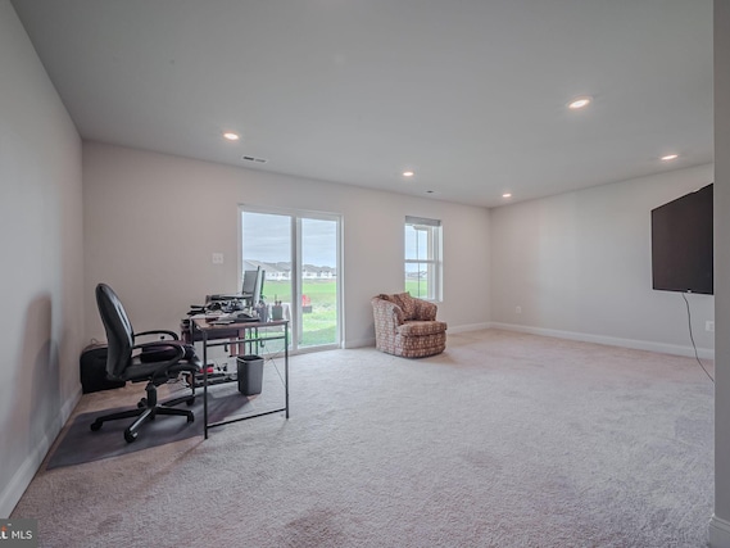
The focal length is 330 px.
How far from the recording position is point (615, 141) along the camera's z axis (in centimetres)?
361

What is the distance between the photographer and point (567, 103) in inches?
109

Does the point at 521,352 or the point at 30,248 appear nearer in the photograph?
the point at 30,248

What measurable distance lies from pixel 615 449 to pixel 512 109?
8.73 ft

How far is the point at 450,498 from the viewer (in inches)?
67.8

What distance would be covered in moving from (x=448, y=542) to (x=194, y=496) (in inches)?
50.7

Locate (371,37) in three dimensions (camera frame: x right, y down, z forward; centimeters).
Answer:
(4, -140, 198)

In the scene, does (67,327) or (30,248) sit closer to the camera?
(30,248)

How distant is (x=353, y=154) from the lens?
12.8 feet

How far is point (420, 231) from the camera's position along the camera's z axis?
624cm

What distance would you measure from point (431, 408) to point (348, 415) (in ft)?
2.38

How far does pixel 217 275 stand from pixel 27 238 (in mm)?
2218

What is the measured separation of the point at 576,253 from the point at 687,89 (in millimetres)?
3523

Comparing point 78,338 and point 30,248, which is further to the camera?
point 78,338

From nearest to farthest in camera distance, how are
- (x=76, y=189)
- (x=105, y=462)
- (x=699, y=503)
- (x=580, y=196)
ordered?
(x=699, y=503) → (x=105, y=462) → (x=76, y=189) → (x=580, y=196)

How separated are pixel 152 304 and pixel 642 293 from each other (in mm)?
6598

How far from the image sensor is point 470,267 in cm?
681

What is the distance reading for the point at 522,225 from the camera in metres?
6.54

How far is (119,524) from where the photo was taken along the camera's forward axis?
60.3 inches

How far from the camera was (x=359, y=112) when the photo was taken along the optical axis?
2.89 m

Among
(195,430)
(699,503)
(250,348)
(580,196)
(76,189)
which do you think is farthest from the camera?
(580,196)

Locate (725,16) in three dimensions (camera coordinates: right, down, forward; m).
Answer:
(1.49, -1.07, 1.41)

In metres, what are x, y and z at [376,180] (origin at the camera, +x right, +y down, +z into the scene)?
(0.17, -1.41, 5.02)
